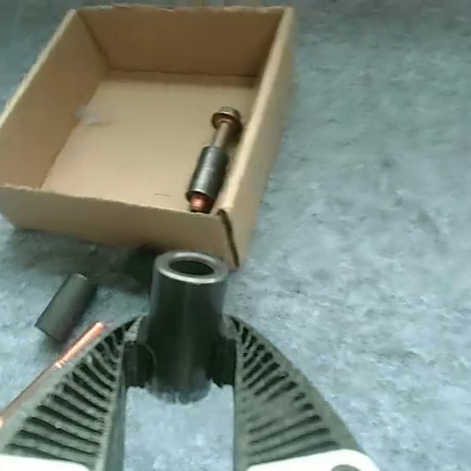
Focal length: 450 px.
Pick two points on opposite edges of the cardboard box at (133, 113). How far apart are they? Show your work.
Actual span ≈ 16.0 cm
Opposite edges: (16, 91), (280, 141)
Apparent span = √((280 − 16)² + (141 − 91)²) = 269 px
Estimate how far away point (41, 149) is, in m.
0.293
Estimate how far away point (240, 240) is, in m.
0.225
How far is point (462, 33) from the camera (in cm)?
30.3
